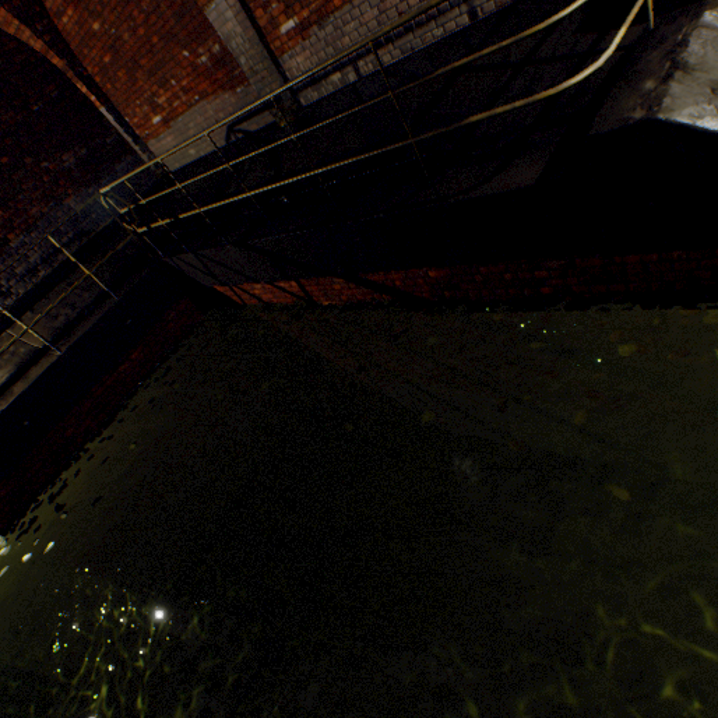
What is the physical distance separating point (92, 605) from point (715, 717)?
39.0ft

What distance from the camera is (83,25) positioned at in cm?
842

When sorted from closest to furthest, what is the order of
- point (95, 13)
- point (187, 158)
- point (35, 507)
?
1. point (35, 507)
2. point (95, 13)
3. point (187, 158)

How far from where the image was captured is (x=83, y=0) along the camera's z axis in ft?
26.2

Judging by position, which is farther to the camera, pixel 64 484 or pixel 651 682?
pixel 64 484

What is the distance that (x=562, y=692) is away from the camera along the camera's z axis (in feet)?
16.9

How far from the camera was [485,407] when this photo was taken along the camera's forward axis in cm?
647

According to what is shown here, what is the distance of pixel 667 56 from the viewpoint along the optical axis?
10.4ft

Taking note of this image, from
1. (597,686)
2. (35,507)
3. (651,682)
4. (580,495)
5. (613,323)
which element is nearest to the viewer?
(613,323)

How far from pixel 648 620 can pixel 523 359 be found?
357 centimetres

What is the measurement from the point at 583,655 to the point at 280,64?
896cm

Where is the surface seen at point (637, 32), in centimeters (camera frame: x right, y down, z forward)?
(235, -270, 383)

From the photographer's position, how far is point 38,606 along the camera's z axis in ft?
39.2

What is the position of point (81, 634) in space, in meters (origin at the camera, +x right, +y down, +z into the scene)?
(-6.35, 6.42, 10.22)

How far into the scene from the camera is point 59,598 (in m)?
11.6

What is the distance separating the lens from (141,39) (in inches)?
312

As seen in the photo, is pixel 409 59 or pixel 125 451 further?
pixel 125 451

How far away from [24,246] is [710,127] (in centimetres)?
1041

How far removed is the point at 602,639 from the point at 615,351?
373 centimetres

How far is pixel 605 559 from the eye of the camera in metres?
5.57

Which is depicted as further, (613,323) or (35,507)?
(35,507)

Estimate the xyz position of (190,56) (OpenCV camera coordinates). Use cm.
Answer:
(-261, -471, 761)

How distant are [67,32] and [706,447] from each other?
39.3 feet
